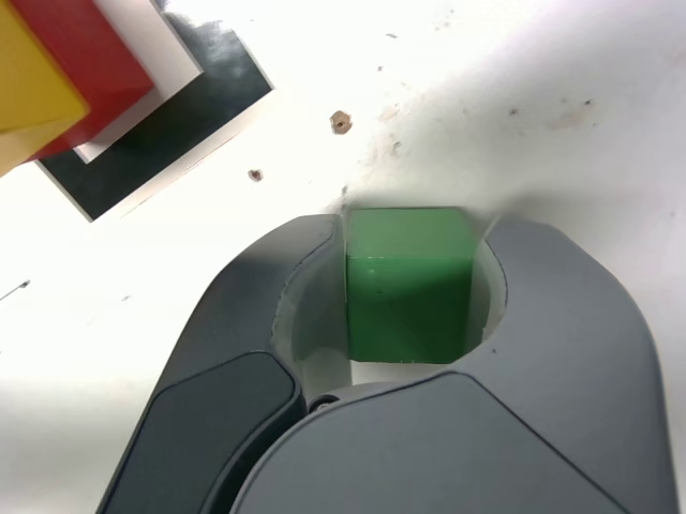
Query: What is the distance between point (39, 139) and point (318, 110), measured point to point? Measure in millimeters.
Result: ~86 mm
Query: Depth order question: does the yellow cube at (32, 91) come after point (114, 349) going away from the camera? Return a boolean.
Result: False
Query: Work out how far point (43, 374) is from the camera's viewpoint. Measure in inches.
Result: ~8.6 in
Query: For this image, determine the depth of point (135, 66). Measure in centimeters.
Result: ~14.4 cm
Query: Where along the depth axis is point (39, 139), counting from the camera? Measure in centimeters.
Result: ~11.0 cm
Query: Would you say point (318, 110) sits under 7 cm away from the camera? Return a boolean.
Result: False
